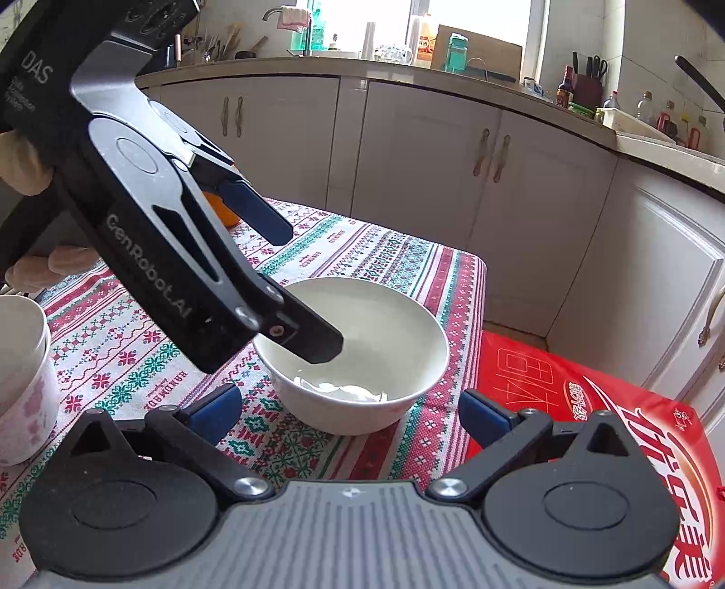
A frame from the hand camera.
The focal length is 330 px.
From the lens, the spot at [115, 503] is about four centimetres away.
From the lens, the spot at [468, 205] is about ninety-two centimetres away.
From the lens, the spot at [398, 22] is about one hundred nine centimetres away.
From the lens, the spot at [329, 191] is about one hundred three centimetres away.
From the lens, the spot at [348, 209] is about one hundred five centimetres away.
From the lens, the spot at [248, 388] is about twenty-one centimetres away.
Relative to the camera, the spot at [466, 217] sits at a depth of ninety-four centimetres.
